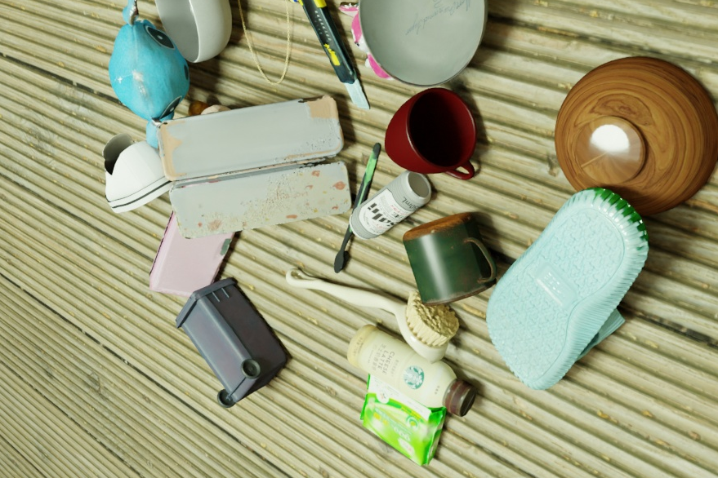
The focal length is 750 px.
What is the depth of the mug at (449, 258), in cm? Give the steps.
Opposite edges: (438, 219), (464, 298)
Actual size across the view ≈ 9.0 cm
Size in pixels = √((464 - 438)² + (298 - 219)²) = 83 px
Depth = focal length · actual size / size in pixels = 750 · 9.0 / 83 = 81.3 cm
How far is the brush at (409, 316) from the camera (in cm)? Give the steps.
Opposite edges: (289, 269), (444, 353)
Actual size across the view ≈ 22.1 cm
Size in pixels = √((444 - 289)² + (353 - 269)²) = 176 px
Depth = focal length · actual size / size in pixels = 750 · 22.1 / 176 = 94.2 cm
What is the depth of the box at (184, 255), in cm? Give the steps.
Opposite edges: (176, 213), (149, 288)
Actual size across the view ≈ 11.8 cm
Size in pixels = √((176 - 149)² + (288 - 213)²) = 80 px
Depth = focal length · actual size / size in pixels = 750 · 11.8 / 80 = 110.6 cm
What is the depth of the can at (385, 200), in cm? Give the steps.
Opposite edges: (352, 232), (428, 178)
Actual size across the view ≈ 10.8 cm
Size in pixels = √((428 - 352)² + (232 - 178)²) = 93 px
Depth = focal length · actual size / size in pixels = 750 · 10.8 / 93 = 87.1 cm
